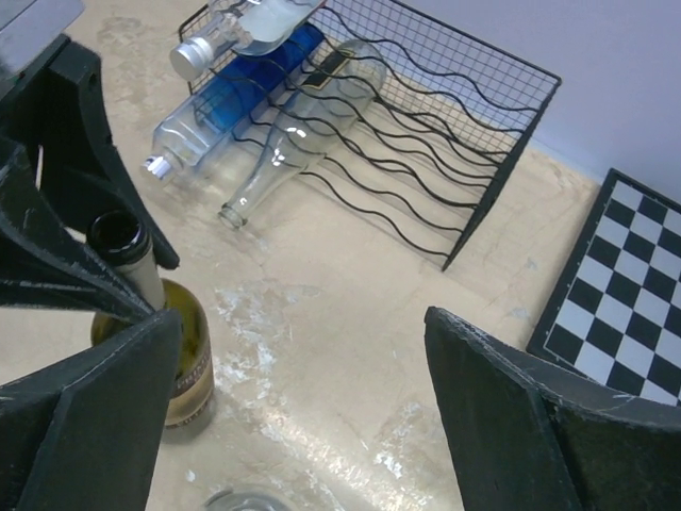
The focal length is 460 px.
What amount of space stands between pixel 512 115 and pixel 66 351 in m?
0.640

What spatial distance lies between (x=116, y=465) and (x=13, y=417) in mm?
41

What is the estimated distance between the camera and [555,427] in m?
0.077

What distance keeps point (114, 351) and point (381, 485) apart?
40.3cm

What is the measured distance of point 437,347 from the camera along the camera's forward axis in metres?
0.144

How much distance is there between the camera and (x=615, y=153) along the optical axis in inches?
25.60

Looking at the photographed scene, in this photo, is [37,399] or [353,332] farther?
[353,332]

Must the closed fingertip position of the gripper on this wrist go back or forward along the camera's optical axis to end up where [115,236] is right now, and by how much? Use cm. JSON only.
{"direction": "forward", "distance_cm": 6.1}

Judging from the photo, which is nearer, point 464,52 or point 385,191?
point 385,191

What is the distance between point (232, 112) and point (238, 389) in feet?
1.035

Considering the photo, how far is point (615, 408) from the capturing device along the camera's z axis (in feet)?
0.250

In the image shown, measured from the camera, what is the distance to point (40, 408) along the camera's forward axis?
7.3cm

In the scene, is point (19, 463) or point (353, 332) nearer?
point (19, 463)

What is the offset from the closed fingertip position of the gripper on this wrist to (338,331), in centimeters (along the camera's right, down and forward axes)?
(1.0, 5.5, 36.0)

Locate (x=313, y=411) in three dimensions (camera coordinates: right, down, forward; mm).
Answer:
(-28, 158, 463)

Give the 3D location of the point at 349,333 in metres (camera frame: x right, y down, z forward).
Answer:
(0.009, 0.086, 0.507)

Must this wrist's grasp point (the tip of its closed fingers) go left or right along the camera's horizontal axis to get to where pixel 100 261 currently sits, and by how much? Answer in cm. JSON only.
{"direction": "left", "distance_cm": 9.5}

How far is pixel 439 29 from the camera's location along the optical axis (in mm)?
649

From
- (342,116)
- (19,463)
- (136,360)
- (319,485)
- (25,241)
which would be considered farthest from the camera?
(342,116)

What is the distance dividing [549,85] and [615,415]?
646 mm

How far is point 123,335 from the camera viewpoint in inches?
4.65

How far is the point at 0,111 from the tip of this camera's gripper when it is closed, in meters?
0.128

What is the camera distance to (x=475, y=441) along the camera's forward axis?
4.41 inches

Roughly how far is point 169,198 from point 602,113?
56.1 cm

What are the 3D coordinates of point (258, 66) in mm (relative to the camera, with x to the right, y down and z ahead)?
(-103, -232, 564)

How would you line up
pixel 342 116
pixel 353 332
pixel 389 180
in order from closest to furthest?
pixel 353 332 → pixel 342 116 → pixel 389 180

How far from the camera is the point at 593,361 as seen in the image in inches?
20.35
